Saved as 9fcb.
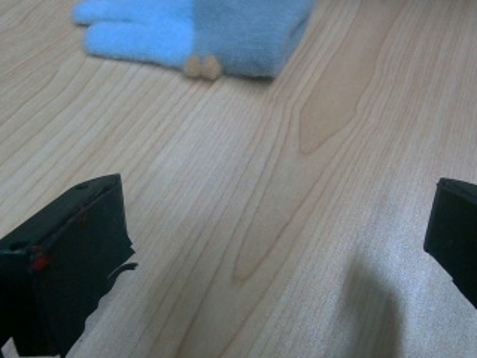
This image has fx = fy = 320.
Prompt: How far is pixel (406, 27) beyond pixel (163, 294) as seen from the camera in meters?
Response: Approx. 0.071 metres.

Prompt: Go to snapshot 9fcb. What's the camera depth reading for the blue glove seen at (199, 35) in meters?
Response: Approx. 0.158 metres.

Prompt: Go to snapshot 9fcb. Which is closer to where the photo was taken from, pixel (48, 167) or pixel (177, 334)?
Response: Pixel (177, 334).

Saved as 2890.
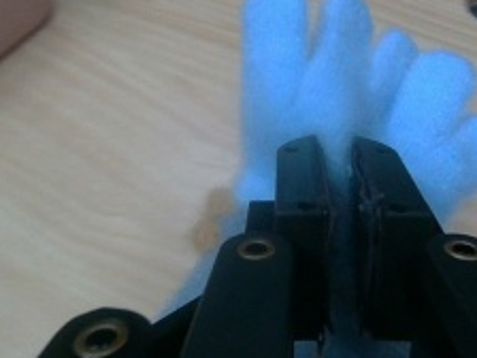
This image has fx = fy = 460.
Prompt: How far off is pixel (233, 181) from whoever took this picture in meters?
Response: Approx. 0.256 metres.

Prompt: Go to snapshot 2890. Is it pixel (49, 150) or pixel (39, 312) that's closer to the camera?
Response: Pixel (39, 312).

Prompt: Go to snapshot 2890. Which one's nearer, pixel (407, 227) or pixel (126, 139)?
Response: Pixel (407, 227).

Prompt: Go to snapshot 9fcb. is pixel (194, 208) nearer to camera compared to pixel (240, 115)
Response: Yes.

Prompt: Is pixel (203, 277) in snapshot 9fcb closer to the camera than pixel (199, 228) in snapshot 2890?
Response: Yes.

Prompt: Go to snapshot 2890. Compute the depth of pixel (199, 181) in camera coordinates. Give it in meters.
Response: Approx. 0.259 metres.

